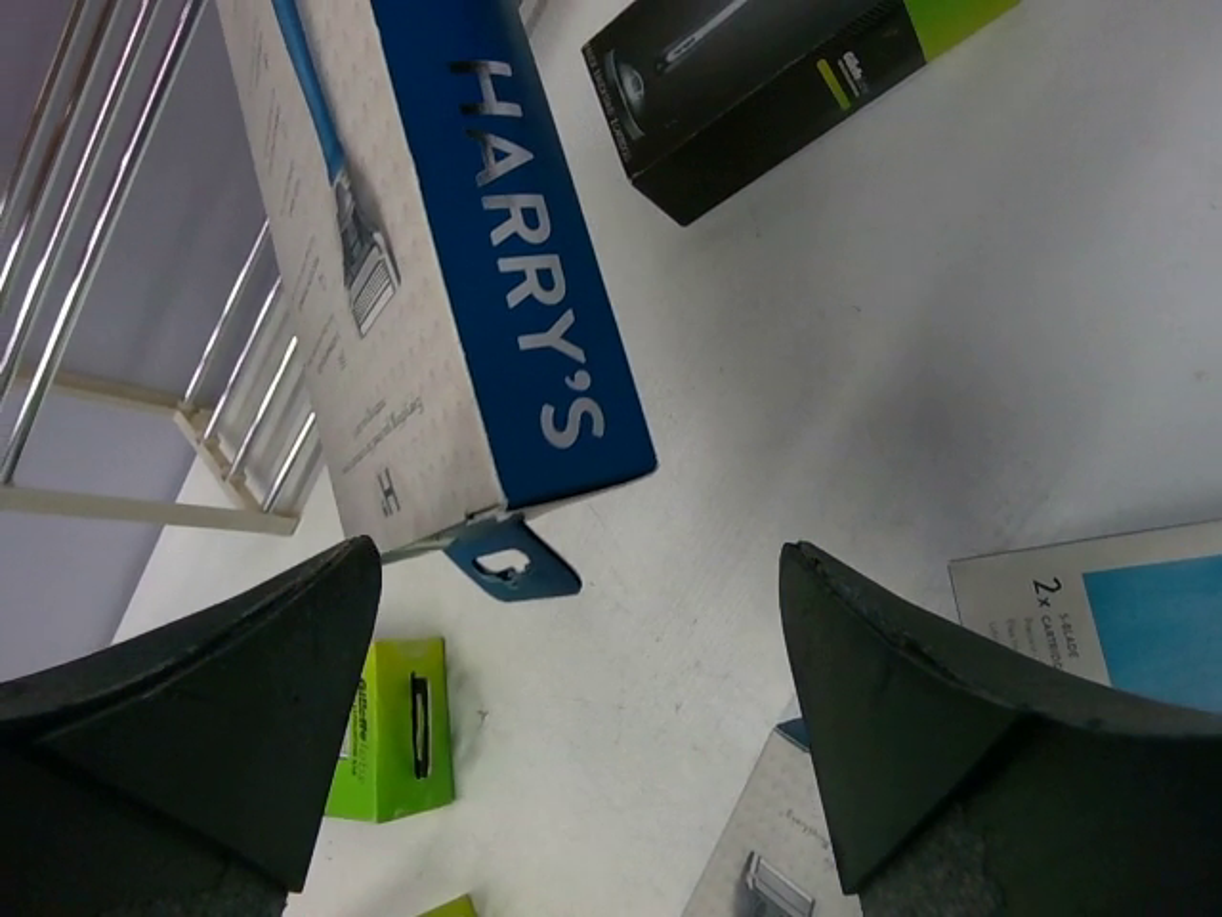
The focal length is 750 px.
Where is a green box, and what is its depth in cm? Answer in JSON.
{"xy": [392, 768], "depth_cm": 41.2}
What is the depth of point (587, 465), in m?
0.14
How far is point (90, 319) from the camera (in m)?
0.57
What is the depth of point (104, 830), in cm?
6.7
